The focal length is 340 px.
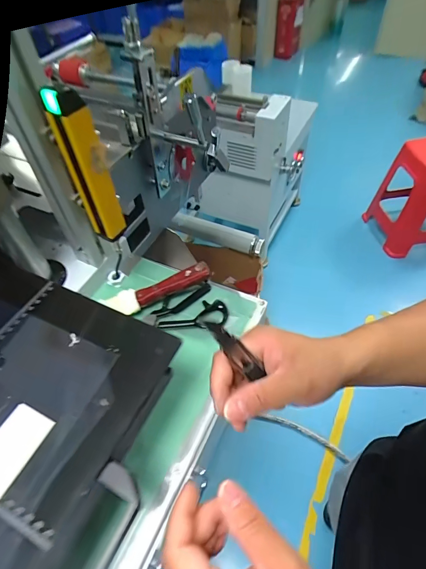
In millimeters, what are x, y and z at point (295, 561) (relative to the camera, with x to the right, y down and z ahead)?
(48, 160, 200)

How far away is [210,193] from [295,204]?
675mm

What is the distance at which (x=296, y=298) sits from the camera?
2.041m

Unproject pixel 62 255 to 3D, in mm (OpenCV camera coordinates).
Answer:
(-238, -46, 546)

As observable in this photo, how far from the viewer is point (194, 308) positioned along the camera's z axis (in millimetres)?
509

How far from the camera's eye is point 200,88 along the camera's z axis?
27.81 inches

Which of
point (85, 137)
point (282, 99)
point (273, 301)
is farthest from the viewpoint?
point (273, 301)

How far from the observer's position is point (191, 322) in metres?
0.489

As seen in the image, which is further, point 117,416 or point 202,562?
point 117,416

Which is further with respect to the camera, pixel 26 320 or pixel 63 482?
pixel 26 320

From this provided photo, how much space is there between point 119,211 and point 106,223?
0.075 ft

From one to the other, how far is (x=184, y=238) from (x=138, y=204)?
65.9 centimetres

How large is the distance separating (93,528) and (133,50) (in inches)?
22.60

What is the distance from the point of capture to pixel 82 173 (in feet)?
1.266

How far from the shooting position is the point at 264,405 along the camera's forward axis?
0.848 feet

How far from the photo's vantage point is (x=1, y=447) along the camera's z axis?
0.953 feet

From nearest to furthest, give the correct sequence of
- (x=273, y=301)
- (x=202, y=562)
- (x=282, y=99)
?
(x=202, y=562) → (x=282, y=99) → (x=273, y=301)

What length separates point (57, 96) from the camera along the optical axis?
1.061 feet

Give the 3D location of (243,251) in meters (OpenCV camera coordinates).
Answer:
(0.115, -0.122, 1.291)

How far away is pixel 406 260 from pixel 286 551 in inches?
81.35

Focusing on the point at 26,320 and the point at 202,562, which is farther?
the point at 26,320

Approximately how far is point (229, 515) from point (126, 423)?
122 millimetres

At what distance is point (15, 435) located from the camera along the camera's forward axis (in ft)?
0.970
